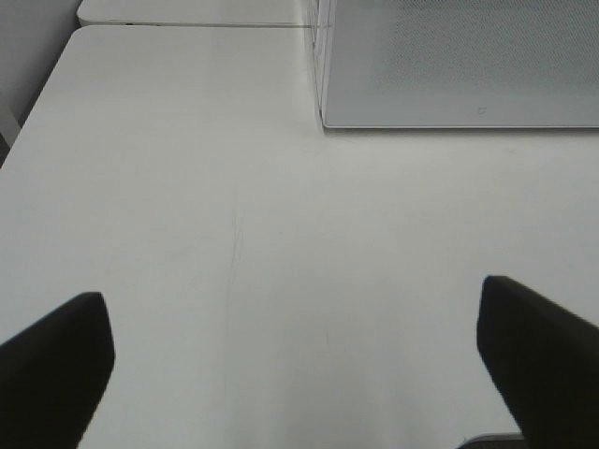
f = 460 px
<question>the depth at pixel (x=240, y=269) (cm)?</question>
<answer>42.9 centimeters or so.</answer>
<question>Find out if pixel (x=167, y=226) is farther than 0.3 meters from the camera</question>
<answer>yep</answer>
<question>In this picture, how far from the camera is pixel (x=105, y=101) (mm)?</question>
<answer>Pixel (x=105, y=101) sits about 588 millimeters away.</answer>
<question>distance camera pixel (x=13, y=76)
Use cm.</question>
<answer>It's roughly 59.7 centimeters from the lens.</answer>
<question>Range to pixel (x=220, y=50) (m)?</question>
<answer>The depth is 0.670 meters.</answer>
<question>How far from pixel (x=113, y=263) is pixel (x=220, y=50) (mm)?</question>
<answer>About 370 millimeters apart.</answer>
